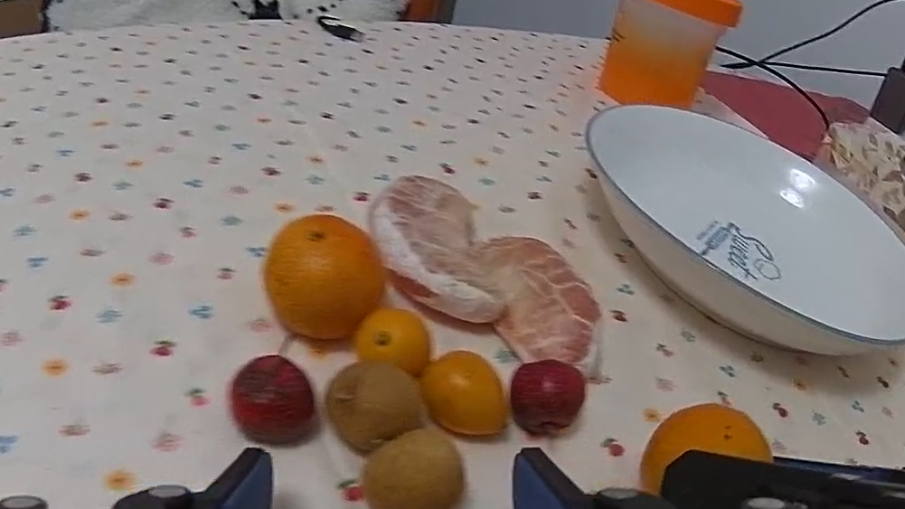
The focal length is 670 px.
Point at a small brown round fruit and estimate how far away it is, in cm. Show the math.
Pixel: (410, 480)
Edges: (368, 505), (459, 454)
Size in pixels = sqrt((459 - 368)^2 + (505 - 454)^2) = 104 px
Physical size: about 2.8 cm
Distance = focal length * physical size / size in pixels = 670 * 2.8 / 104 = 18.0 cm
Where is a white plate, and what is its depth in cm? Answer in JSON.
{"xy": [767, 243], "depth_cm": 34.2}
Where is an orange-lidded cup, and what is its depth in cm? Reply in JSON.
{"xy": [672, 19], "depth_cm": 42.8}
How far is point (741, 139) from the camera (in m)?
0.38
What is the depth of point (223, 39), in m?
0.45
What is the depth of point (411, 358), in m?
0.21
